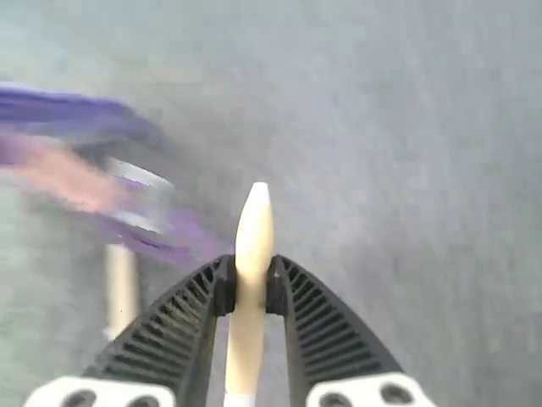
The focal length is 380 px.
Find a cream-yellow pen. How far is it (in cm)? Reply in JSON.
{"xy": [252, 224], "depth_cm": 12.7}
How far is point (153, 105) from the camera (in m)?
0.295
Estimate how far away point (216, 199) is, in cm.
26.2
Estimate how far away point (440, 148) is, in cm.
25.3
